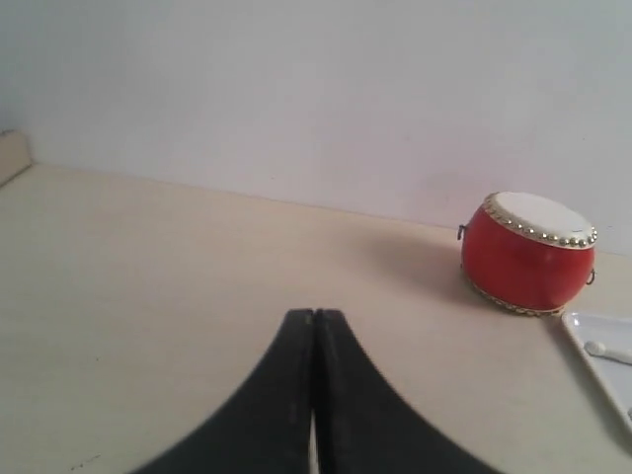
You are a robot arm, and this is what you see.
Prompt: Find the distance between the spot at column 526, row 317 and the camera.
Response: 21.2 inches

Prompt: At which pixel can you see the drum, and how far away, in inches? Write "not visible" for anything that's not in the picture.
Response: column 528, row 252, 20.1 inches

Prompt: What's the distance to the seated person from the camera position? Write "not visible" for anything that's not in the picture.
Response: not visible

